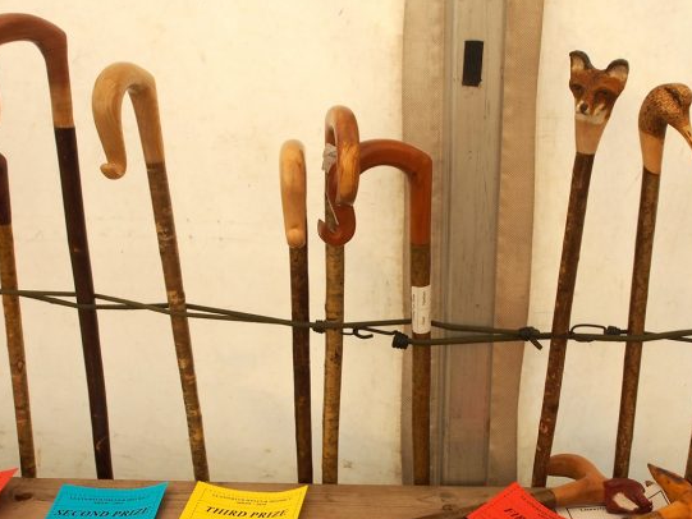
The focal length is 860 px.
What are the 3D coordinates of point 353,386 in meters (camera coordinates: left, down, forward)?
(-0.02, 0.29, 1.96)

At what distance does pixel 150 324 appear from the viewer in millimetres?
2023

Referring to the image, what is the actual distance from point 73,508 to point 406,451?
742 millimetres

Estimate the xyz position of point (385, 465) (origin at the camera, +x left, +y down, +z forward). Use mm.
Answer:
(-96, 500, 2040)

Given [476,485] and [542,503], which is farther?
[476,485]

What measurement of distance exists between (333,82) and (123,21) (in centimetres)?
43

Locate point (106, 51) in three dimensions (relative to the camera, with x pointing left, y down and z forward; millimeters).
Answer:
(477, -414, 1788)

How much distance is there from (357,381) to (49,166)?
82cm

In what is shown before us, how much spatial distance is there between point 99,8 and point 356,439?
3.56ft

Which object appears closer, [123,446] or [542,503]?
[542,503]

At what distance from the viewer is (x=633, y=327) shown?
61.0 inches

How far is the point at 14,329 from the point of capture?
169 centimetres

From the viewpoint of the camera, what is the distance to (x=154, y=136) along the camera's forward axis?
149 cm

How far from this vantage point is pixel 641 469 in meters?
2.06

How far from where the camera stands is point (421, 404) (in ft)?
5.36

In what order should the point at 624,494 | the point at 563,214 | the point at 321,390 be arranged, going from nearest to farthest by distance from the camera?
the point at 624,494, the point at 563,214, the point at 321,390

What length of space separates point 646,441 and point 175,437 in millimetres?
1152

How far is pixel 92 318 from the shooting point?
169 centimetres

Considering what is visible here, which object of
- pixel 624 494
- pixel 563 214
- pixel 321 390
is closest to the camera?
pixel 624 494

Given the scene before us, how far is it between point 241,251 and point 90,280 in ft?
1.17

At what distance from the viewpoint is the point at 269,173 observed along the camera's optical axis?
1851mm

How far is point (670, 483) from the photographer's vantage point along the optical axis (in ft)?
4.91

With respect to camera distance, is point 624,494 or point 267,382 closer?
point 624,494
